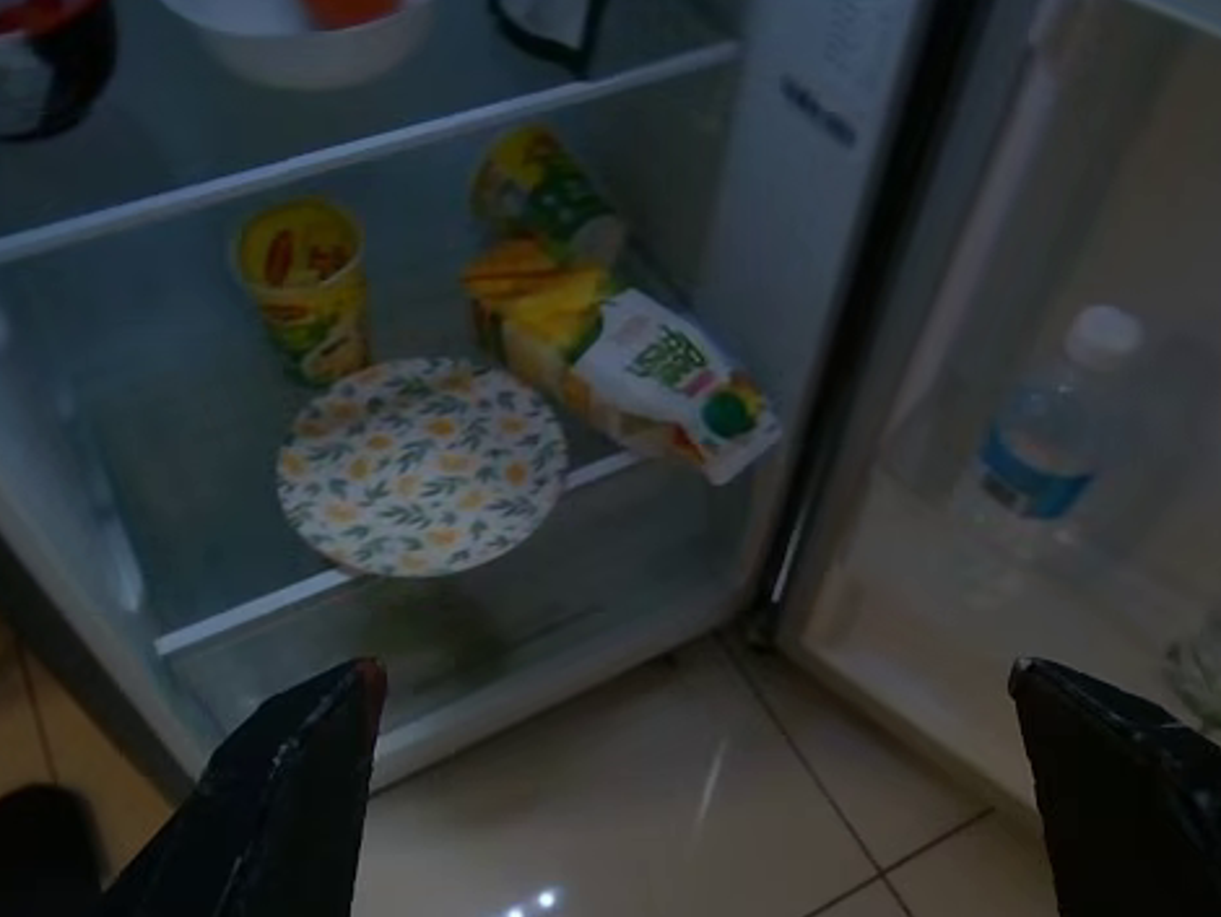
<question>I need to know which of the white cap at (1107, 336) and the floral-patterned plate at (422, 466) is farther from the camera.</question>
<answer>The floral-patterned plate.</answer>
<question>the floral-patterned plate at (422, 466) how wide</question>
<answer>14.9 cm.</answer>
